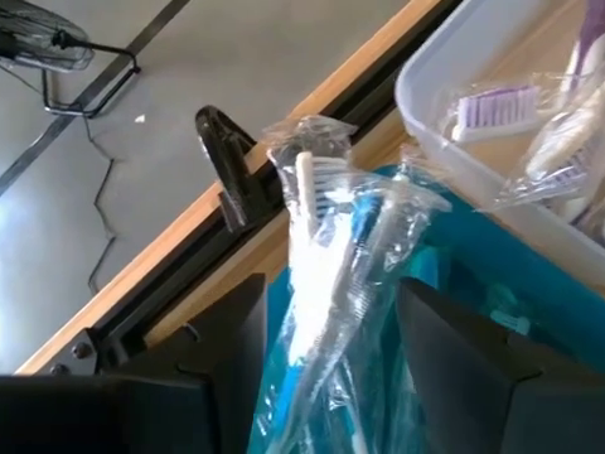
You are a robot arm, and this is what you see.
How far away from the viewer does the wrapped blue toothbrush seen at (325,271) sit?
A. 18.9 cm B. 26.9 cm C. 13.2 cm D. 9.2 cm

C

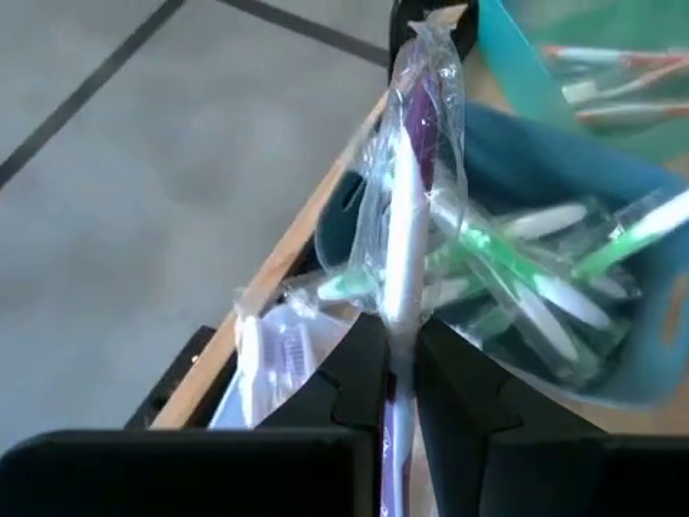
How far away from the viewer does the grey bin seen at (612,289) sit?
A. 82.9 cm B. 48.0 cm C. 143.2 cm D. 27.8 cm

D

